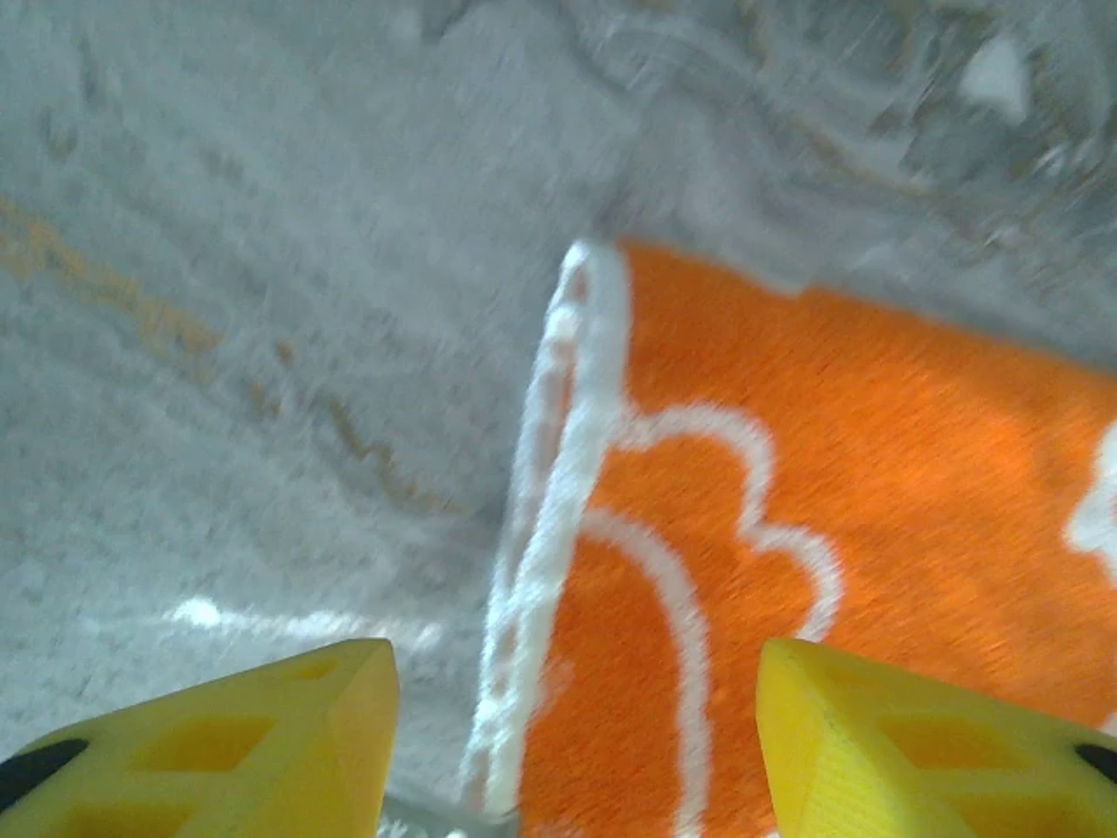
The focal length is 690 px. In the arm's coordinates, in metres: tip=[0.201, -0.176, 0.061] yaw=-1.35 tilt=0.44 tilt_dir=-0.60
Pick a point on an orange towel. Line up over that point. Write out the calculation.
Orange towel: pixel (751, 463)
Going straight down, the gripper lands at: (493, 553)
Gap right in the image ≈ 0.050 m
Gap up in the image ≈ 0.020 m
Image right, in the arm's axes = (cos(yaw), sin(yaw)) = (cos(-1.35), sin(-1.35)) = (0.219, -0.976)
Image up, in the arm's axes = (-sin(yaw), cos(yaw)) = (0.976, 0.219)
Move = gap right × image right + gap up × image up = 0.050 × (0.219, -0.976) + 0.020 × (0.976, 0.219) = (0.030, -0.044) m
Target = tip + move = (0.201, -0.176) + (0.030, -0.044) = (0.231, -0.220) m
Length of the move = √(0.030² + (-0.044)²) = 0.053 m
Lined up to begin with (within 0.02 m)? 0.053 ≥ 0.02, so no
